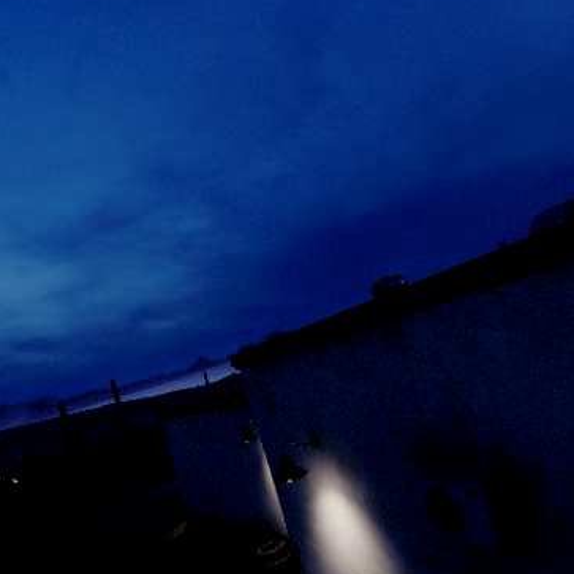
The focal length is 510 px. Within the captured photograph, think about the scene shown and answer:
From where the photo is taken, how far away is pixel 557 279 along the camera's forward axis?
3463mm

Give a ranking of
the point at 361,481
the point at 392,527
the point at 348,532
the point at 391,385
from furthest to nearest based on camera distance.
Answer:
the point at 348,532 → the point at 361,481 → the point at 392,527 → the point at 391,385

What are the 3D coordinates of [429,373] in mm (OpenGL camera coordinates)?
(1361, -842, -4634)

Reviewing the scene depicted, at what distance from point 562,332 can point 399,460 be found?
243cm

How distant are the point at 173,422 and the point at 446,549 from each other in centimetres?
1331

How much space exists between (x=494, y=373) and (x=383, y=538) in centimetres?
282

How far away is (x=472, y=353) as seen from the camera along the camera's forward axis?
418 cm

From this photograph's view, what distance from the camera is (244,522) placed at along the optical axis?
13.3 metres

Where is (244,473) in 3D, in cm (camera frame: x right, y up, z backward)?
(-105, -484, -1270)

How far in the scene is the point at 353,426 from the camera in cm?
577

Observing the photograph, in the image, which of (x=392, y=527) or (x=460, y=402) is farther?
(x=392, y=527)

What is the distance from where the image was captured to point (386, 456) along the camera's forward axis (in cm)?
535

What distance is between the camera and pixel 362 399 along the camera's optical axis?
18.2ft

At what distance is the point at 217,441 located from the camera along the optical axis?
45.4 ft

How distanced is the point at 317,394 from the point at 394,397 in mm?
1435

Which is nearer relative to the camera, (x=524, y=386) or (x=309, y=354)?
(x=524, y=386)

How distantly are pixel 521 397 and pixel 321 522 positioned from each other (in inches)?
158

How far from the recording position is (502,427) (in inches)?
159

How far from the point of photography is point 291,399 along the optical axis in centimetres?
686

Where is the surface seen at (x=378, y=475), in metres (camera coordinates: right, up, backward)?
(1.06, -2.16, -5.52)

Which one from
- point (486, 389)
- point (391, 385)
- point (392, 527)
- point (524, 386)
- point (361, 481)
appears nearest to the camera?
point (524, 386)

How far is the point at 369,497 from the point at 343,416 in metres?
0.99

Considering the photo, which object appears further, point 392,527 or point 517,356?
point 392,527
